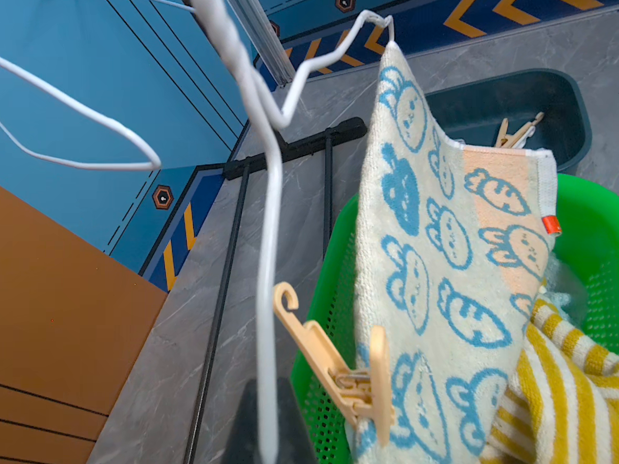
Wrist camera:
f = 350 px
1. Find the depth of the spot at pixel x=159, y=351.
Estimated at 598 mm.
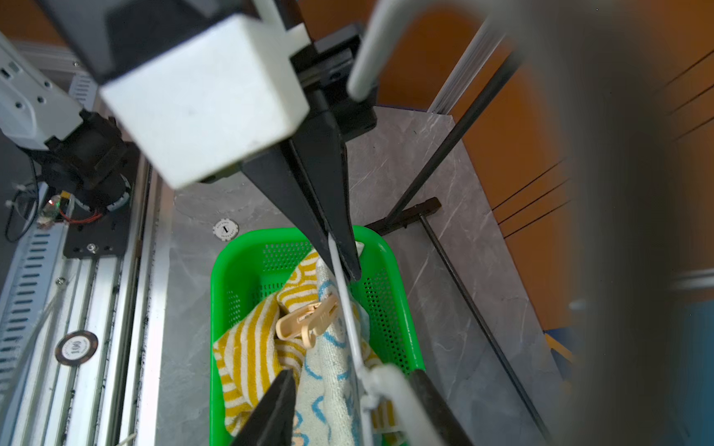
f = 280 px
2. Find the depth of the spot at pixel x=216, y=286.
Estimated at 343 mm.
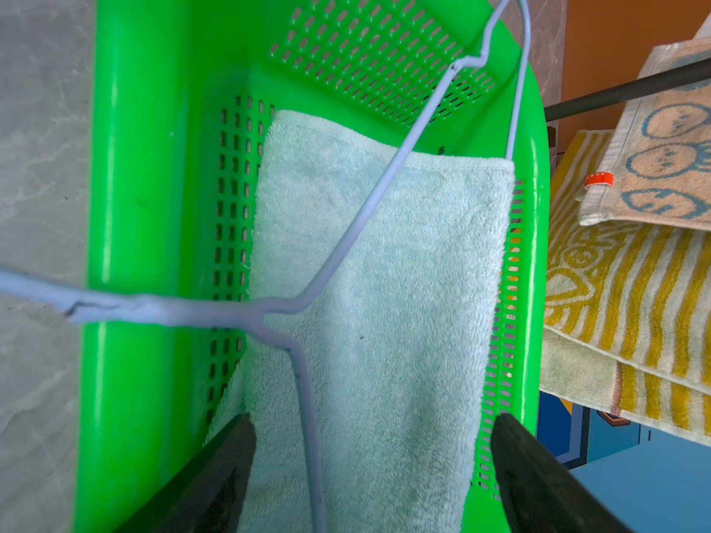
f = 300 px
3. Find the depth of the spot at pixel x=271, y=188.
Estimated at 161 mm.
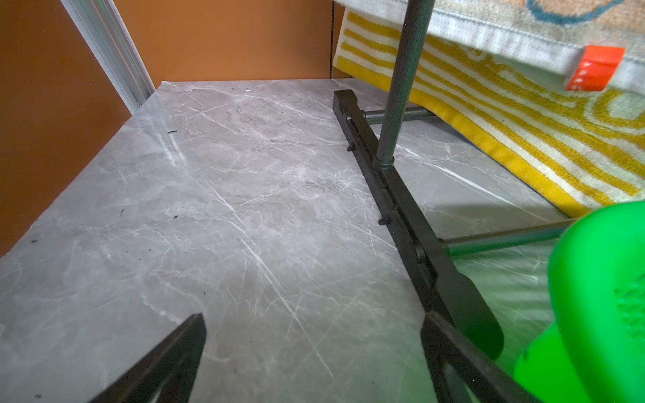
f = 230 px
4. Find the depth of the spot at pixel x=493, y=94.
Estimated at 238 mm.
